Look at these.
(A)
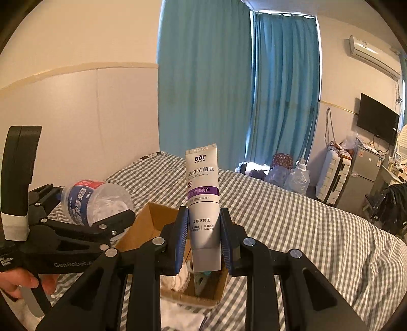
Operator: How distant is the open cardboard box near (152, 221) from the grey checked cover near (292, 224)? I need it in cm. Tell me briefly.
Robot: approx 41 centimetres
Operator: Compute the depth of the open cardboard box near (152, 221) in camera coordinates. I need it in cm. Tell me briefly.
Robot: The open cardboard box near (152, 221) sits about 39 centimetres away.
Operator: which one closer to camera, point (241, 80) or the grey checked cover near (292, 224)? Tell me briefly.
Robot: the grey checked cover near (292, 224)
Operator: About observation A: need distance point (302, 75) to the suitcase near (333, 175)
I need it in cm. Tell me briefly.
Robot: roughly 131 centimetres
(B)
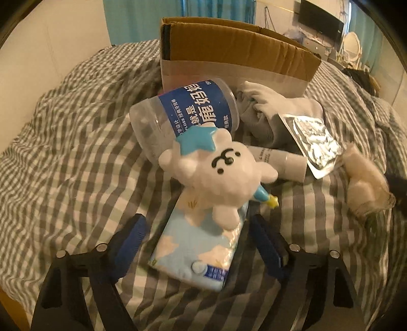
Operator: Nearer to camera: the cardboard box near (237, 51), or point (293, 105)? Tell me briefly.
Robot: The cardboard box near (237, 51).
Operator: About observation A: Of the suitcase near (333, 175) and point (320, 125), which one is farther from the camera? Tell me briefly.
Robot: I think point (320, 125).
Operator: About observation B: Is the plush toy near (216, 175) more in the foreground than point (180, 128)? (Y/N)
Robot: Y.
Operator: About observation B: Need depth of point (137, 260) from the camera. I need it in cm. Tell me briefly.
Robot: Around 10 centimetres.
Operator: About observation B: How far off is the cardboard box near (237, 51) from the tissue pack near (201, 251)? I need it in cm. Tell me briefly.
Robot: approx 18 centimetres
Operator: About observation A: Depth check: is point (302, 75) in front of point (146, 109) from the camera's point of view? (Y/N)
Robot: N.
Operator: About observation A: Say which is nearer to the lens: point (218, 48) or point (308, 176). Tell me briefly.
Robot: Point (218, 48) is nearer.
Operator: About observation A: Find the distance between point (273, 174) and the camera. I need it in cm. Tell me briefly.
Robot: 183 centimetres from the camera.
